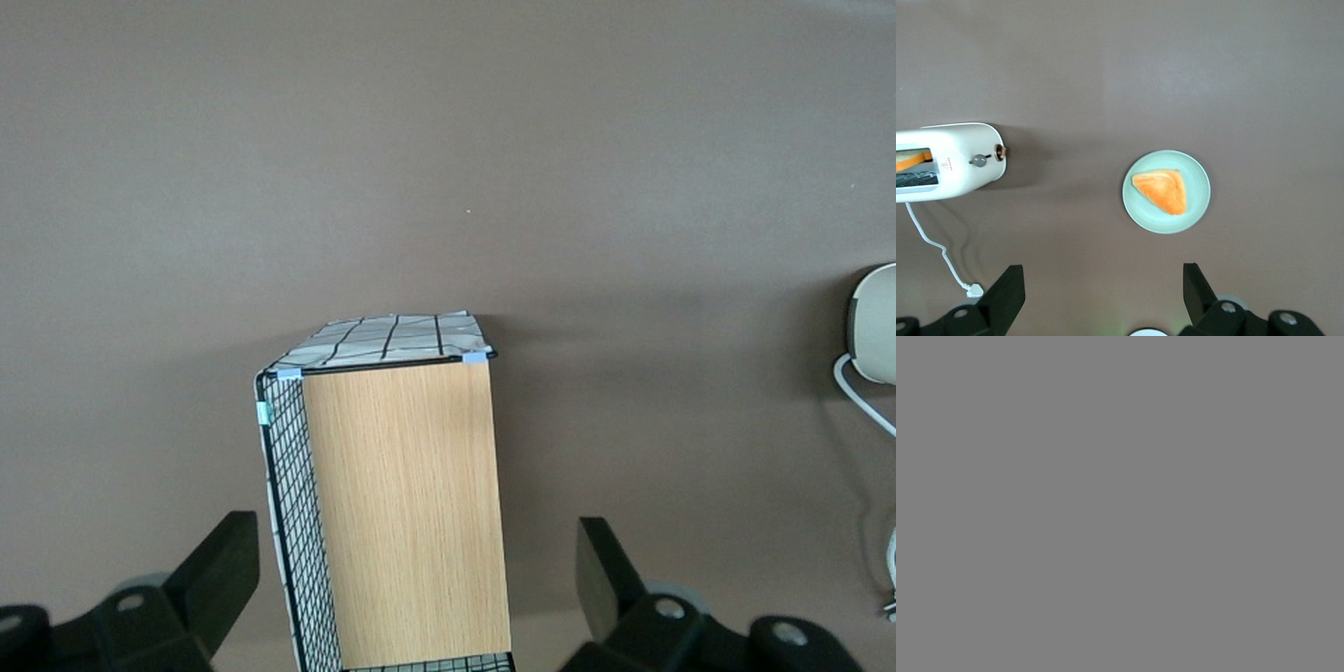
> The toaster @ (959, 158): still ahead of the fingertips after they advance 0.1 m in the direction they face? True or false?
true
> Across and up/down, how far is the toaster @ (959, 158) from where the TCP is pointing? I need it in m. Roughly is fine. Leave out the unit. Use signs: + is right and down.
[-0.28, -0.03]
